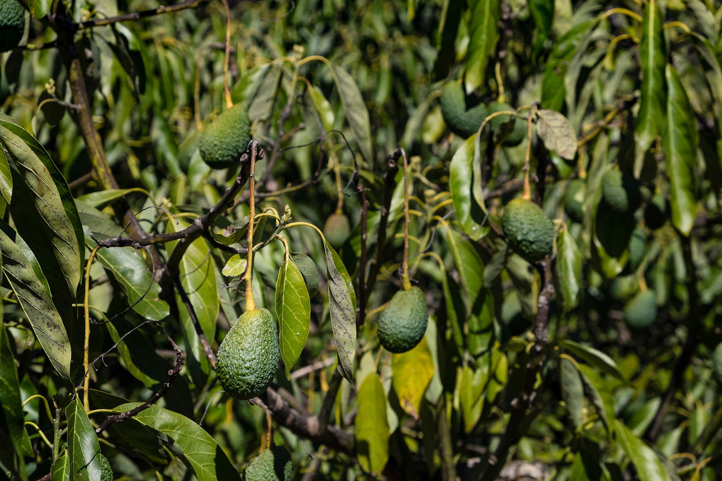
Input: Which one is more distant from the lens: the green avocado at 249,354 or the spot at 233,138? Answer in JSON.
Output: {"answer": "spot at 233,138"}
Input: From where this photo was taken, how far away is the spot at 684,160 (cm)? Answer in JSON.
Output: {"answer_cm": 117.3}
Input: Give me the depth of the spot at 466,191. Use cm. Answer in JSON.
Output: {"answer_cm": 108.2}
